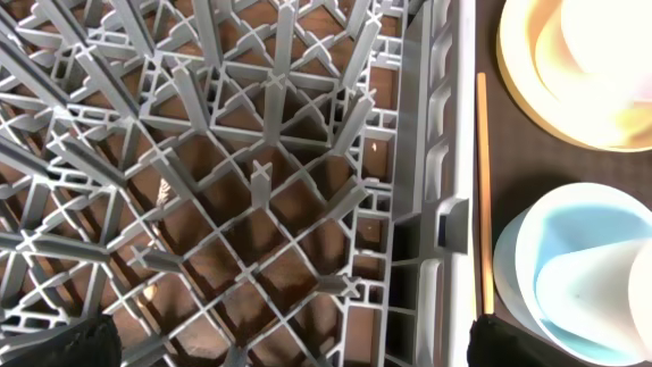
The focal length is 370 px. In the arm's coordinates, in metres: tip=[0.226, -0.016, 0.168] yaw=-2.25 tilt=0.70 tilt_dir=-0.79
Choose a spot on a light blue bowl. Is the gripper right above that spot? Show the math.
Light blue bowl: pixel (587, 216)
Where the gripper would land: (266, 308)
Gap right in the picture ≈ 0.232 m
Gap up in the picture ≈ 0.066 m
Picture right, in the arm's axes = (cos(yaw), sin(yaw)) = (cos(-2.25), sin(-2.25)) = (-0.628, -0.778)
Picture up, in the arm's axes = (-sin(yaw), cos(yaw)) = (0.778, -0.628)
Move = gap right × picture right + gap up × picture up = 0.232 × (-0.628, -0.778) + 0.066 × (0.778, -0.628) = (-0.094, -0.222) m
Target = tip + move = (0.226, -0.016) + (-0.094, -0.222) = (0.132, -0.238) m
Length of the move = √((-0.094)² + (-0.222)²) = 0.241 m
Lined up (within 0.02 m)? 0.241 ≥ 0.02, so no
